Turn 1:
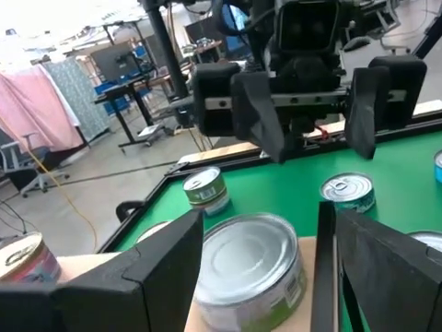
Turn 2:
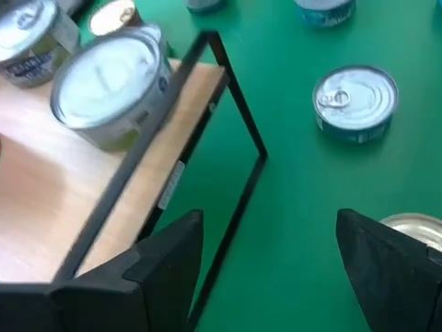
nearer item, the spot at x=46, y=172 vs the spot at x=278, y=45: the spot at x=46, y=172
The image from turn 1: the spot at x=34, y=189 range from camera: 4.76m
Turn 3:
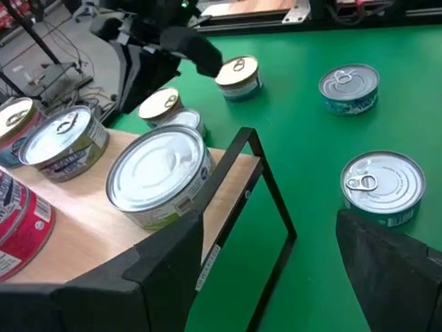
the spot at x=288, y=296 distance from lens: 0.30m
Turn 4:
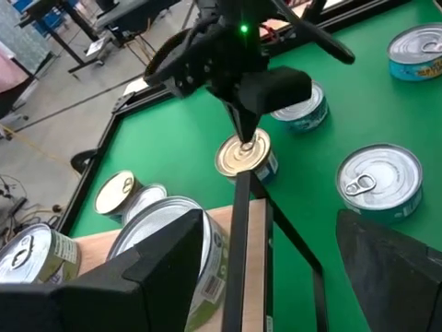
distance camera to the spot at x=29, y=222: 2.60m
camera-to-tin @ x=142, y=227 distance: 0.21m
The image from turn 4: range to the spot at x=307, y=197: 0.37m
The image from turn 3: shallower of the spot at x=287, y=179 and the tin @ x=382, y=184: the tin @ x=382, y=184
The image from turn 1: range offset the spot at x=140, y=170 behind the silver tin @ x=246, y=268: 3.68m
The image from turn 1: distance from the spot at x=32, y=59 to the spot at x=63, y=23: 0.74m
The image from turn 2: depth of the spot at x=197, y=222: 0.09m
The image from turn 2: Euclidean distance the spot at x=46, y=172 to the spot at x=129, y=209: 0.08m
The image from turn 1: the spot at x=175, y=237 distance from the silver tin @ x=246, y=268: 0.12m
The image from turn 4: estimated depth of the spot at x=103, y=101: 3.44m
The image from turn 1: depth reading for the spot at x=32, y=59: 4.90m
